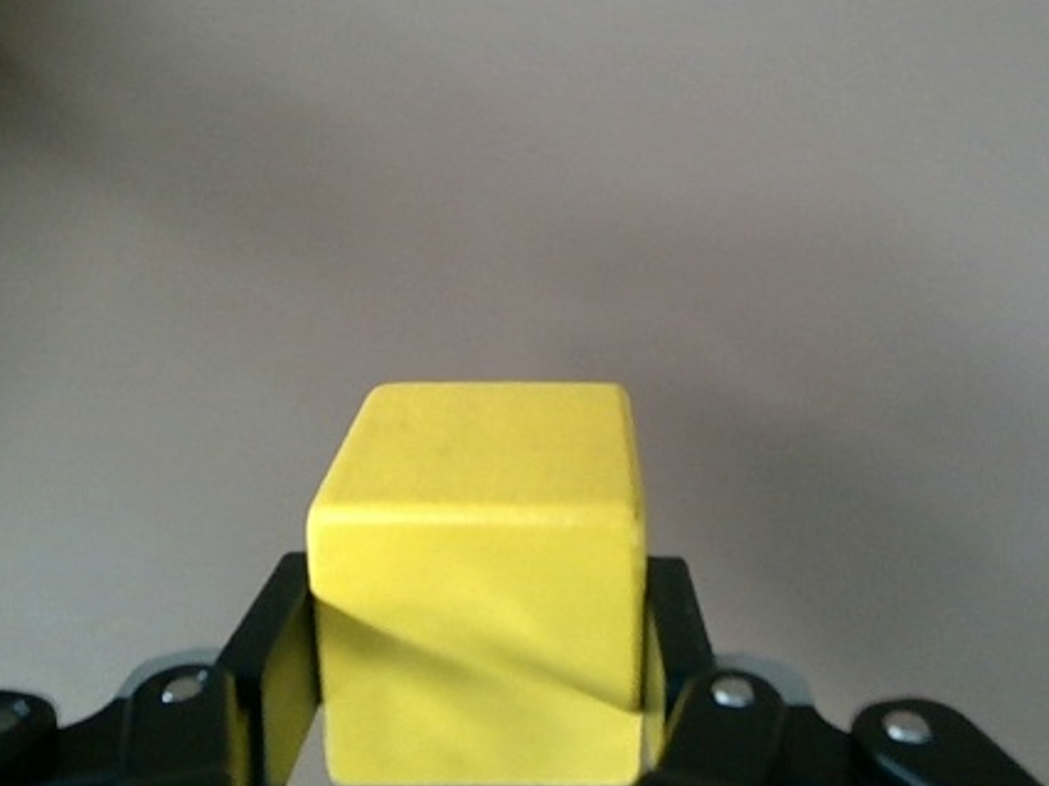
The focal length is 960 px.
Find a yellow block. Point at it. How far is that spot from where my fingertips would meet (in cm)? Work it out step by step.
Where the fingertips would meet: pixel (490, 609), depth ≈ 16.4 cm
Yellow block: pixel (481, 580), depth ≈ 13.9 cm
Ahead = object depth − fingertip depth = 13.9 − 16.4 = -2.5 cm
Right of the fingertips ≈ 0.0 cm
Down from the fingertips ≈ -1.3 cm
Distance = √(ahead² + right² + down²) = √((-2.5)² + 0.0² + (-1.3)²) = 2.8 cm
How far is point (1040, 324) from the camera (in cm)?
33.8
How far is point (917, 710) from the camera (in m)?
0.107
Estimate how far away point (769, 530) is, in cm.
37.6
